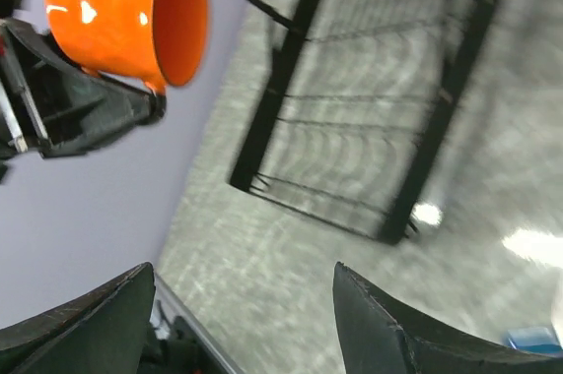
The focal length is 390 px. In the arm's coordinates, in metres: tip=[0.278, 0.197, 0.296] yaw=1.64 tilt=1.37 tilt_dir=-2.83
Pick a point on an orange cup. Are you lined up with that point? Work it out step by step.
Orange cup: at (147, 35)
Going straight down, the gripper lands at: (519, 330)
Error right in the picture ≈ -0.069 m
Error up in the picture ≈ 0.165 m
Picture right, in the arm's axes = (cos(yaw), sin(yaw)) = (cos(1.64), sin(1.64)) = (-0.069, 0.998)
Picture up, in the arm's axes = (-sin(yaw), cos(yaw)) = (-0.998, -0.069)
Move = error right * picture right + error up * picture up = -0.069 * (-0.069, 0.998) + 0.165 * (-0.998, -0.069) = (-0.160, -0.080) m
New position = tip + move = (0.278, 0.197) + (-0.160, -0.080) = (0.118, 0.117) m
Length of the move = sqrt((-0.160)^2 + (-0.080)^2) = 0.179 m
Lined up (within 0.02 m)? 0.179 >= 0.02, so no
